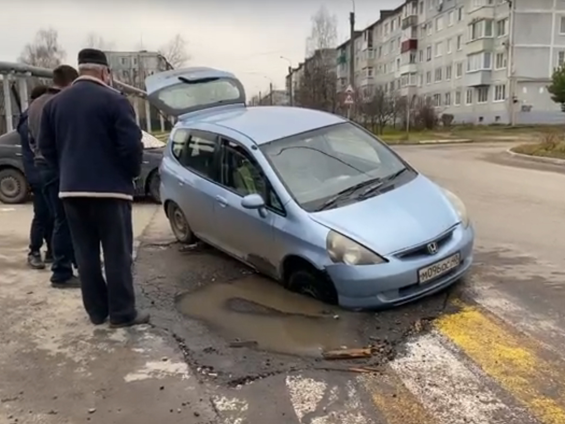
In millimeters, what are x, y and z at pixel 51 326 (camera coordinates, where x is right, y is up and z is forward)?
(-1884, -931, 4629)

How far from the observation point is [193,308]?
196 inches

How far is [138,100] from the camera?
38681mm

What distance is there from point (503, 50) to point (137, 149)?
50.3 m

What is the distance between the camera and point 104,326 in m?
4.57

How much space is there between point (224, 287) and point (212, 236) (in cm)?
88

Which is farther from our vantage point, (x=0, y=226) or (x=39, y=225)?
(x=0, y=226)

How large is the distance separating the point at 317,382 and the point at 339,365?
0.94ft

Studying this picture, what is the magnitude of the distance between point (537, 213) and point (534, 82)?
43277mm

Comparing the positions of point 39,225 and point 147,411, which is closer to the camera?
point 147,411

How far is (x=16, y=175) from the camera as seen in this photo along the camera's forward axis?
10.9 m

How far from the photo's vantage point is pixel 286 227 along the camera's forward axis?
4922 mm

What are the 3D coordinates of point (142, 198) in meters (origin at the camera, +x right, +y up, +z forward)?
(-2.79, 0.26, 11.28)

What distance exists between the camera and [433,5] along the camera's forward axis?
2387 inches

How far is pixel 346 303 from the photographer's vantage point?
4.65 meters

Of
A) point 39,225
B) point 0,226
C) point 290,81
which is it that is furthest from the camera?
point 290,81

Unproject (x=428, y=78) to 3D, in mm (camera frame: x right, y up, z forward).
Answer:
(16319, 14849, 62166)

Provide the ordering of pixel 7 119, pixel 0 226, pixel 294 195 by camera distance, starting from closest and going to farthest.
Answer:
pixel 294 195, pixel 0 226, pixel 7 119

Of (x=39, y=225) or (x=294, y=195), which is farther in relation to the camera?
(x=39, y=225)

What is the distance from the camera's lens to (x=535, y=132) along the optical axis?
37521 millimetres

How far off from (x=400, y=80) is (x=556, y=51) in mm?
23533

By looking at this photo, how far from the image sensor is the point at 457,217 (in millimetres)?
5127

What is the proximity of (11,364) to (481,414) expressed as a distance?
3.11 m
